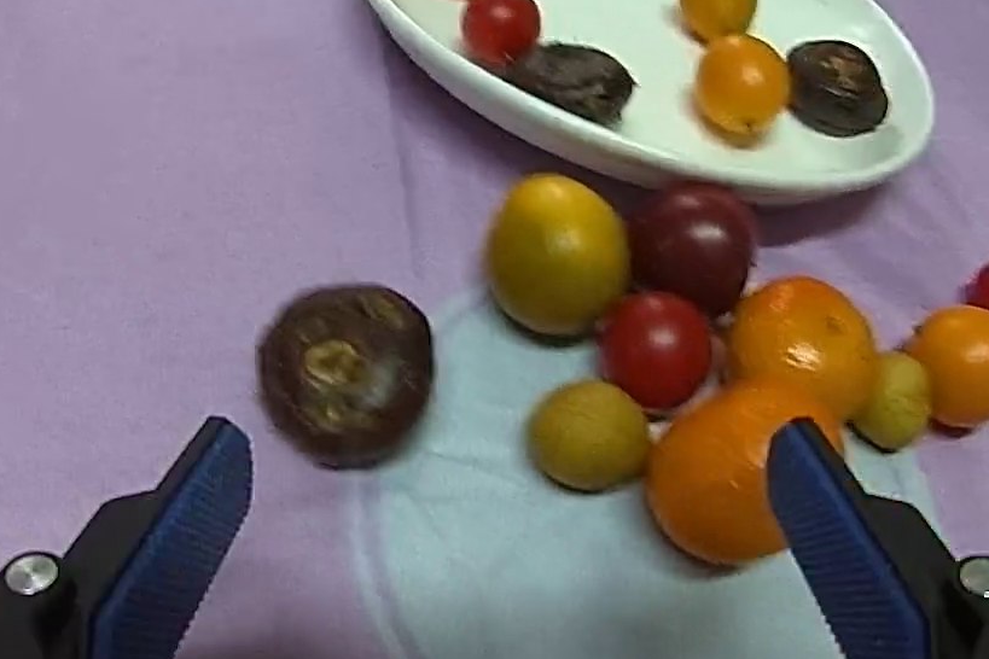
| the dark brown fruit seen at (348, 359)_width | 39 mm. |
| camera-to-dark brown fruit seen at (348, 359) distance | 160 mm. |
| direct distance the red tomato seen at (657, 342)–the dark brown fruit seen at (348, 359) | 73 mm. |
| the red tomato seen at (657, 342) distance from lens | 175 mm. |
